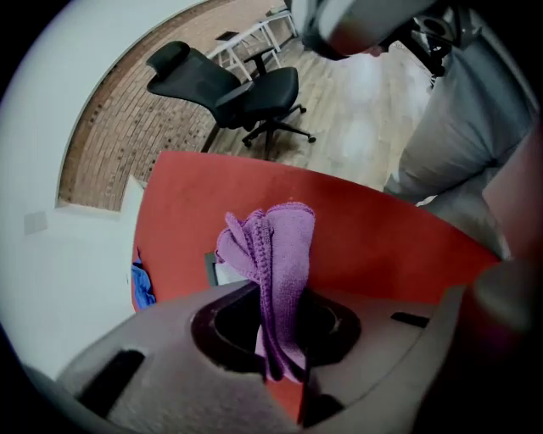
**Question:** How much distance separates the camera from the spot at (x=166, y=208)?
1. 27.2 cm
2. 16.1 cm
3. 46.0 cm
4. 9.5 cm
**Answer:** 1

**Question:** How much distance separates the camera from the spot at (x=235, y=288)?
1. 12.7 cm
2. 8.0 cm
**Answer:** 2

**Question:** How much distance separates the camera from the spot at (x=226, y=265)?
1. 15.6 cm
2. 8.1 cm
3. 2.2 cm
4. 4.2 cm
**Answer:** 1

**Question:** How much distance separates the camera from the spot at (x=315, y=136)?
1. 95.4 cm
2. 16.8 cm
3. 30.0 cm
4. 53.5 cm
**Answer:** 1

